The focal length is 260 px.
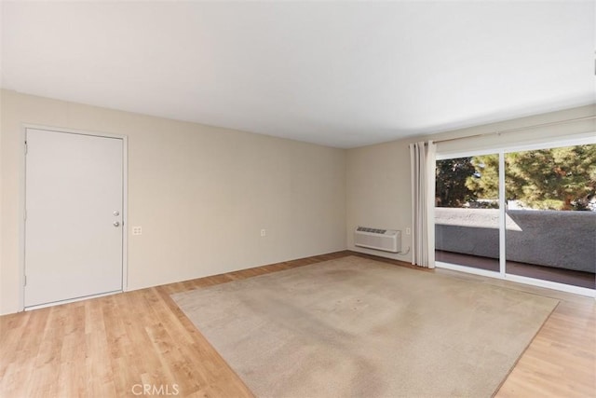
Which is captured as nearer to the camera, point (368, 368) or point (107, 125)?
point (368, 368)

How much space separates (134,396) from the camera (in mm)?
1643

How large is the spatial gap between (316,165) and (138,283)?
3864 millimetres

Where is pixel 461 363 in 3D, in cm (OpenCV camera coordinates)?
(125, 125, 198)

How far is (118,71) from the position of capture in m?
2.38

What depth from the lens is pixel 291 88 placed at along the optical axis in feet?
9.02

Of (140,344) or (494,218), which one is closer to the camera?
(140,344)

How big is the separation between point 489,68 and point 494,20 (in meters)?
0.75

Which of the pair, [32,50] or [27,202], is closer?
[32,50]

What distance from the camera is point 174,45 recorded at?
198cm

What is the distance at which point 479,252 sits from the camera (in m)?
4.44

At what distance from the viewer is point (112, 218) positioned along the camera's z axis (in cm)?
341

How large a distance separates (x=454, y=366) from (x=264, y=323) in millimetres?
1648

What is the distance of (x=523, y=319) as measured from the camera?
8.75 feet

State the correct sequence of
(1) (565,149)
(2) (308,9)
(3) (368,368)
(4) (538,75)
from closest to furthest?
(2) (308,9)
(3) (368,368)
(4) (538,75)
(1) (565,149)

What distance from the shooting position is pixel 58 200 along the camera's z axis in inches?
121

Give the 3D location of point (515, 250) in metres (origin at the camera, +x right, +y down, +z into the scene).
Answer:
(3.35, 0.79, 4.00)

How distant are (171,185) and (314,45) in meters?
2.90

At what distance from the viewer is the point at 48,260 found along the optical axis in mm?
3025

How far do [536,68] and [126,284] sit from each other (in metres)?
5.13

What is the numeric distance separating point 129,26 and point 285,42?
1.06 meters

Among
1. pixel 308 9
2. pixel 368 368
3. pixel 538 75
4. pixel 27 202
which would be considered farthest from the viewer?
pixel 27 202

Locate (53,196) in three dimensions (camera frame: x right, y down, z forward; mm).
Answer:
(-2884, -33, 3059)
